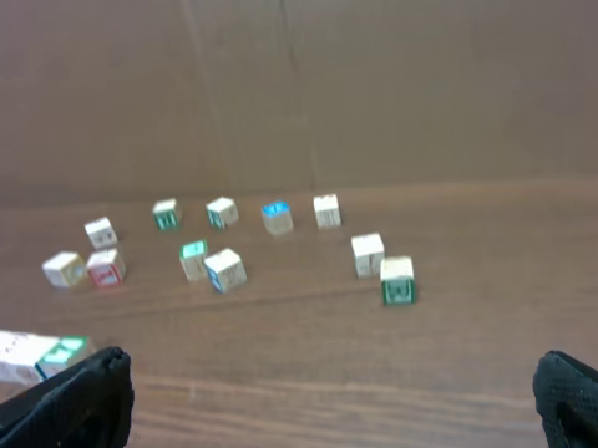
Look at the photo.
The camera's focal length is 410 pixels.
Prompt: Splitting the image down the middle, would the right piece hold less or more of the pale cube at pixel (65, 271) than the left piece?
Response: less

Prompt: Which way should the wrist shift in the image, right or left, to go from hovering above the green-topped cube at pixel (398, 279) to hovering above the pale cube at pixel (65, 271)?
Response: left

